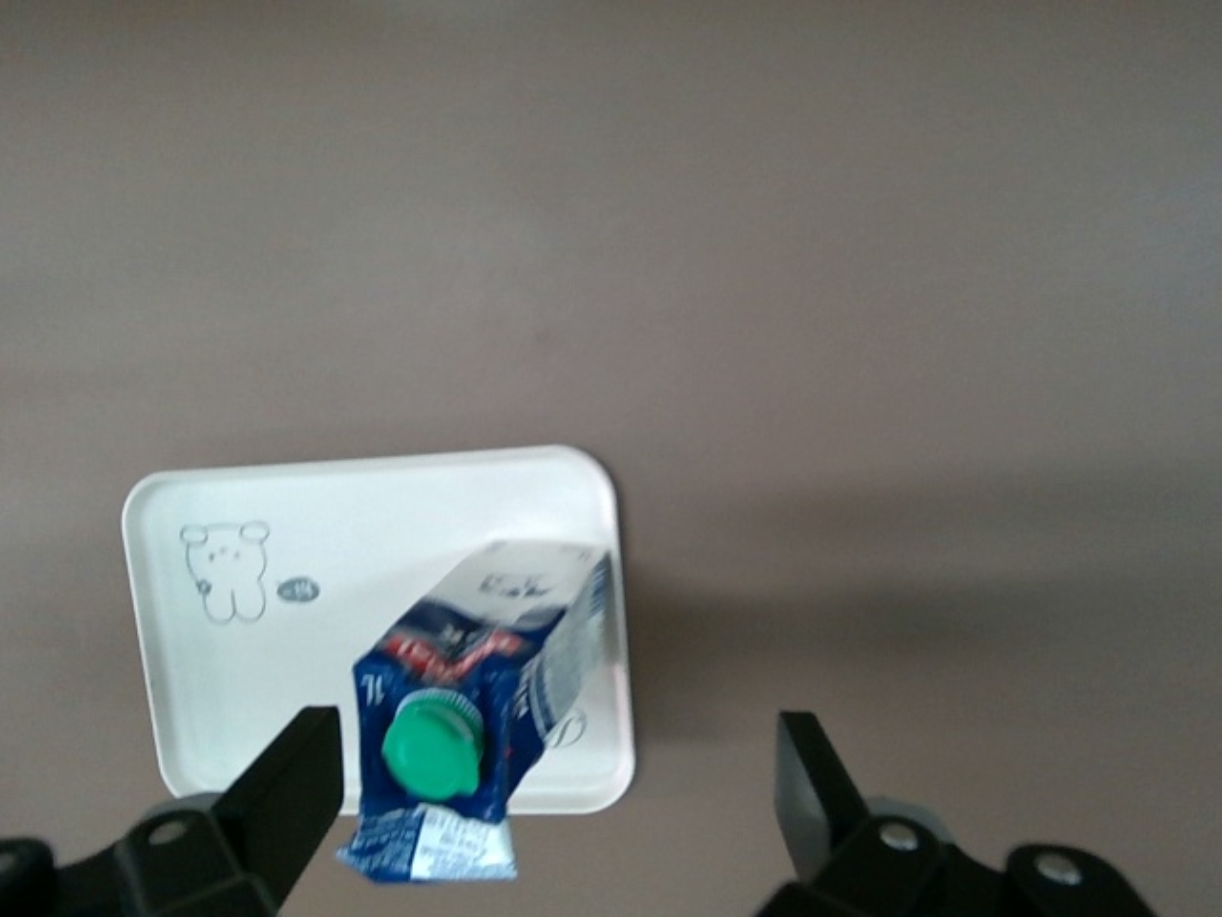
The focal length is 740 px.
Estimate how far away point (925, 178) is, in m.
0.388
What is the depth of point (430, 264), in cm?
42.5
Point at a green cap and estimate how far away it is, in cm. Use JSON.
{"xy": [434, 736], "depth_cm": 23.9}
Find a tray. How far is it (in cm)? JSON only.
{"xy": [333, 543], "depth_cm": 45.1}
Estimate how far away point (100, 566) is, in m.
0.474
